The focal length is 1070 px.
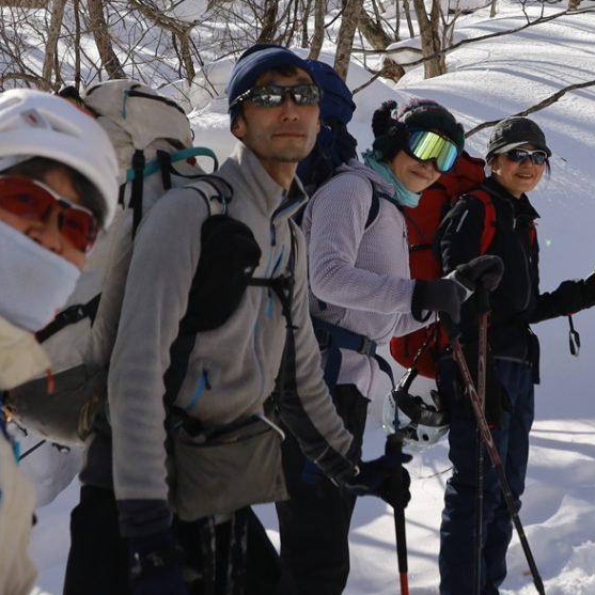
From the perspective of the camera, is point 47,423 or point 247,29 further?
point 247,29

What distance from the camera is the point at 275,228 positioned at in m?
2.63

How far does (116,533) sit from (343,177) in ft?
4.41

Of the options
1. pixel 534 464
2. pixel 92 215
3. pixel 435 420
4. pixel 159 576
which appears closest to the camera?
pixel 92 215

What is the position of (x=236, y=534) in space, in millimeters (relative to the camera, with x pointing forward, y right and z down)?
(2430, -136, 530)

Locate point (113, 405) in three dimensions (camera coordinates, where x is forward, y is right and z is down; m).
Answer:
(2.26, -0.38, 0.22)

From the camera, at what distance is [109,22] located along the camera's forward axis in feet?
24.3

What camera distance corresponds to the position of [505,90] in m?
9.81

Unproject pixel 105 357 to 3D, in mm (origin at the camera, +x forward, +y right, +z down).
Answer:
(2472, -440, 136)

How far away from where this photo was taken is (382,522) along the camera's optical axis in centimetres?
488

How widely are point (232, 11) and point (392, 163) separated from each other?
3.98m

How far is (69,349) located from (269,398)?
0.58 m

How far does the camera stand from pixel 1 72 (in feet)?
25.7

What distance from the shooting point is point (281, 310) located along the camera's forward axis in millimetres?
2581

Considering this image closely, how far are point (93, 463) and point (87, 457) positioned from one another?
0.13 ft

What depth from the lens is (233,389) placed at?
2.44 metres

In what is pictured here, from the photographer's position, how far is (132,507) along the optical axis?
219 cm

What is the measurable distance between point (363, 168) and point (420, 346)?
3.04ft

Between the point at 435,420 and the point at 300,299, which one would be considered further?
the point at 435,420

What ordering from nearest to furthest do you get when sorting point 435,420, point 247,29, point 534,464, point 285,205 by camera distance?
1. point 285,205
2. point 435,420
3. point 534,464
4. point 247,29

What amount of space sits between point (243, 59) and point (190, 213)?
2.40ft

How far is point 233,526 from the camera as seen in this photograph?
2432 millimetres
